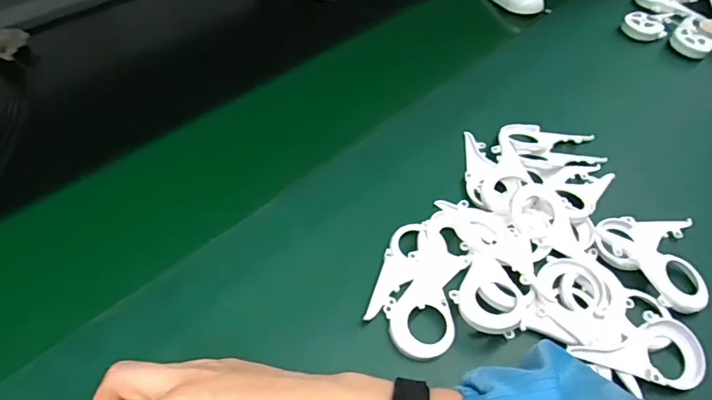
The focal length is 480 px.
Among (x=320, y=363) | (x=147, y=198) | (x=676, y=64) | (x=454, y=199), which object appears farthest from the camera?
(x=676, y=64)

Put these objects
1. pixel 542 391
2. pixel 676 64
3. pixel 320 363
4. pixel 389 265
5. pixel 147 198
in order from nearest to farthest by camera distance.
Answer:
1. pixel 542 391
2. pixel 320 363
3. pixel 389 265
4. pixel 147 198
5. pixel 676 64

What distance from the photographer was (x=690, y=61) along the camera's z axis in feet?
1.897

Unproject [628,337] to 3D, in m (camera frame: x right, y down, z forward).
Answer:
(0.190, 0.095, 0.344)

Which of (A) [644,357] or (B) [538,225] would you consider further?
(B) [538,225]

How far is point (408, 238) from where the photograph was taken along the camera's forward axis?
0.385 metres

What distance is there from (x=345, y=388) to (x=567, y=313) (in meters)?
0.176

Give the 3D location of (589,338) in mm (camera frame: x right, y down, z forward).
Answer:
(162, 96, 342)

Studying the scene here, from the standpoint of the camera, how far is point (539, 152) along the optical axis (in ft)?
1.498

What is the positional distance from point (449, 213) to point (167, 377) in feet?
0.792

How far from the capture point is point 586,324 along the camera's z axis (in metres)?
0.344

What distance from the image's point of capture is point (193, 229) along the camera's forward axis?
0.492m

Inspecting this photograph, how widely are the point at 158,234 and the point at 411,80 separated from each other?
31.5cm

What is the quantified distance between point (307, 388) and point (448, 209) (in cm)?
19.7

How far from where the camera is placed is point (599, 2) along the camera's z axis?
641 millimetres

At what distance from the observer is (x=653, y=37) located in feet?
1.904

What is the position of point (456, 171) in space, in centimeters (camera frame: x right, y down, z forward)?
(9.1, -2.7, 43.7)

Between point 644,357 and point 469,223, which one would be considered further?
point 469,223

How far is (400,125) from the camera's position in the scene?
481mm

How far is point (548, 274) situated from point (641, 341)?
72 millimetres

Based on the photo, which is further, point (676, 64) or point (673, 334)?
point (676, 64)

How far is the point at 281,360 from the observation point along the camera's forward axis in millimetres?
337

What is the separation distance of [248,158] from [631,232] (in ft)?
1.187
